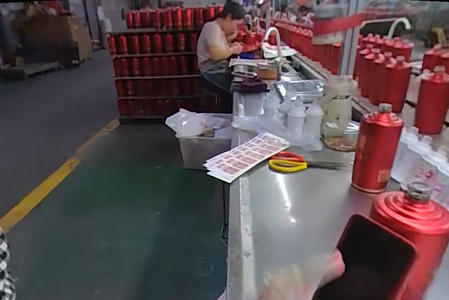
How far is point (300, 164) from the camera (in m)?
0.867
